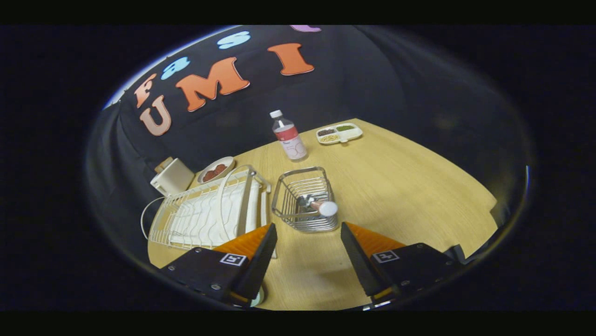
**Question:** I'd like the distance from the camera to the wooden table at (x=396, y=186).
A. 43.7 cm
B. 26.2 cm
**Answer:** B

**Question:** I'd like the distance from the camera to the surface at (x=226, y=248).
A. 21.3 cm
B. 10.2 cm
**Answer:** B

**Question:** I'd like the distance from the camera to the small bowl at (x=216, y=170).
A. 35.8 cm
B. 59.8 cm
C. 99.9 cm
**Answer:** B

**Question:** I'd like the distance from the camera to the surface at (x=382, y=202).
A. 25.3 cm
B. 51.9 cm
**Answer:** A

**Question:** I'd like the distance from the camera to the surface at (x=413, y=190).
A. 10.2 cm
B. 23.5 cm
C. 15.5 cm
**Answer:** B

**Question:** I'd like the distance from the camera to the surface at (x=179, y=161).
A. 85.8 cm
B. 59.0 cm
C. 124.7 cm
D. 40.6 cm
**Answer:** B

